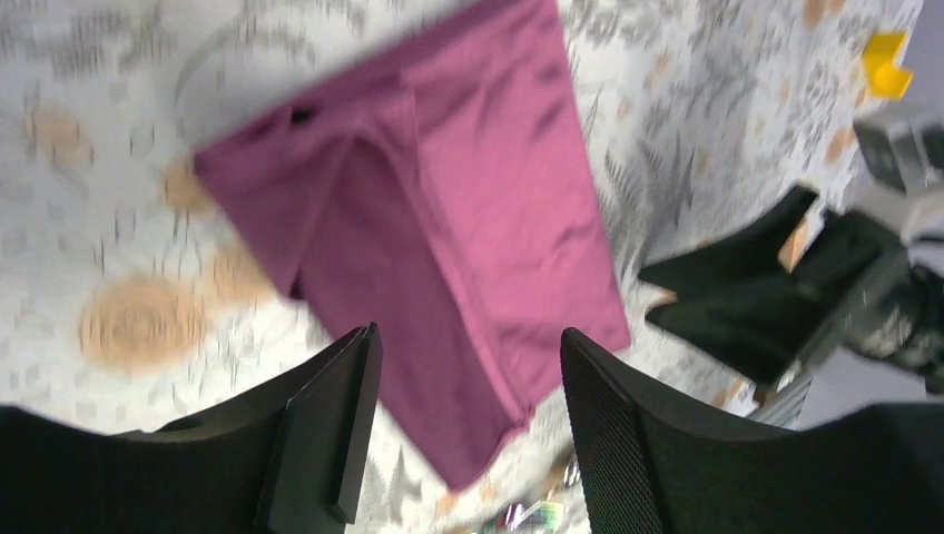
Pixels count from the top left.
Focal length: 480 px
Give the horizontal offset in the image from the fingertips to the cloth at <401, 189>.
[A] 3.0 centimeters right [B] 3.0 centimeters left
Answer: B
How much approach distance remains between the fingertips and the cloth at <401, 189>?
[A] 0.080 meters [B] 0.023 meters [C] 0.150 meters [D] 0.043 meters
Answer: A
